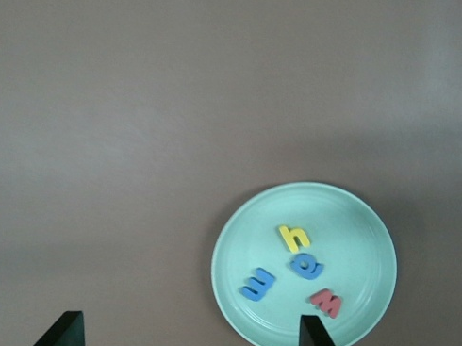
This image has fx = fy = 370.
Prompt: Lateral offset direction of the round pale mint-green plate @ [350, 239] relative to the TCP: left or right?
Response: Looks like right.

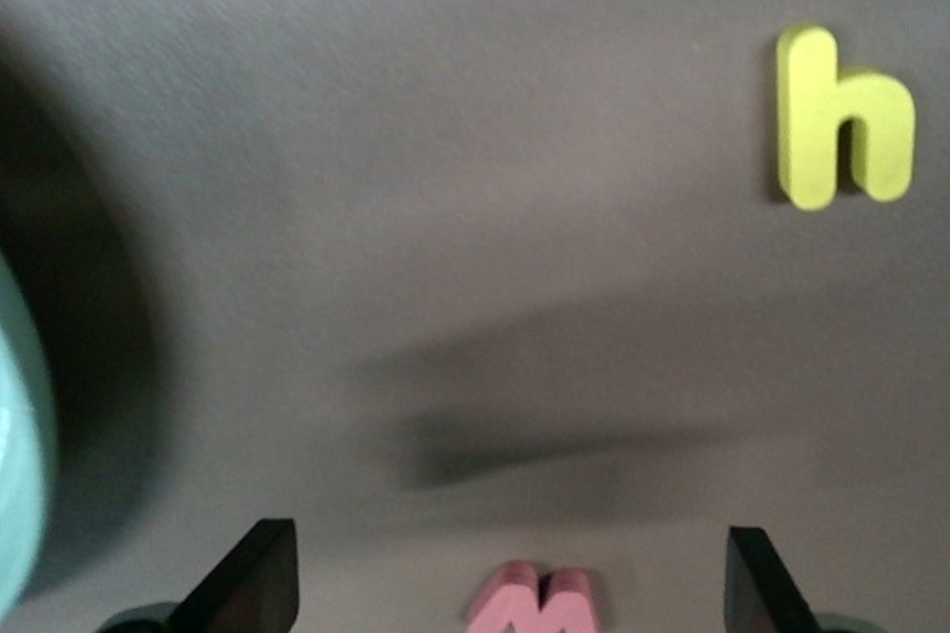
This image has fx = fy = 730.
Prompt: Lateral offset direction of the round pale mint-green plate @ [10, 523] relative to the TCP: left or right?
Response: Looks like left.

